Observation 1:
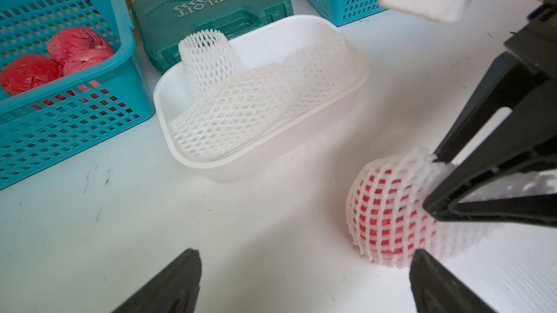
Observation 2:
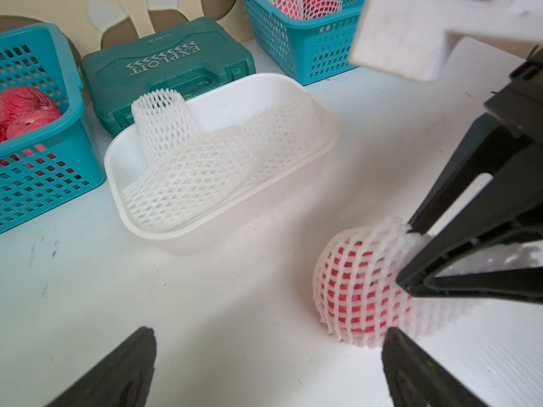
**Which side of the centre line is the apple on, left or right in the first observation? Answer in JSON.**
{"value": "left"}

